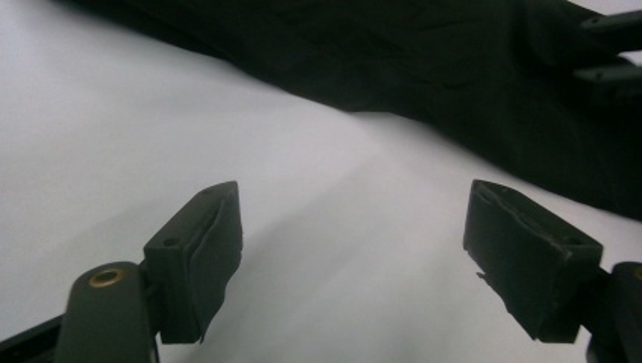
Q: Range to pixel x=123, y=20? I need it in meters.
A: 0.165 m
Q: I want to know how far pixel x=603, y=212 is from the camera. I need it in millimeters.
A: 188 mm
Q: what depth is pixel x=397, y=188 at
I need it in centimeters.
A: 15.7 cm
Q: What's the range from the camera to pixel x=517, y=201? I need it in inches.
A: 3.2 in
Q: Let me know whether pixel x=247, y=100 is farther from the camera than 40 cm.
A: no
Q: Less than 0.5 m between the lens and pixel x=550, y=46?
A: yes
